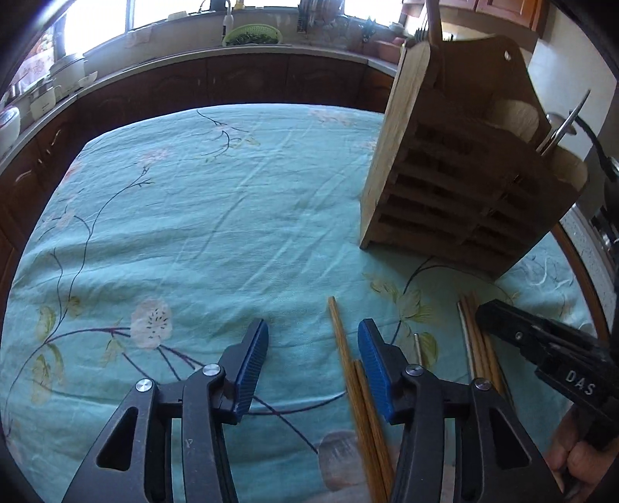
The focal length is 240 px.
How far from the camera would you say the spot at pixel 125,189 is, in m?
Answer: about 0.175 meters
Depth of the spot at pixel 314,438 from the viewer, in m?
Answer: about 0.100 meters
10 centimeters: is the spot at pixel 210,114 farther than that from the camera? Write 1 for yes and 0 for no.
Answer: 1
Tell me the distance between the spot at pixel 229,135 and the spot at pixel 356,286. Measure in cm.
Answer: about 22.8 centimeters
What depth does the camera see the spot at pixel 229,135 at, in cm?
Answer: about 24.2 centimeters
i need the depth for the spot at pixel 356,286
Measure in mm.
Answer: about 154 millimeters
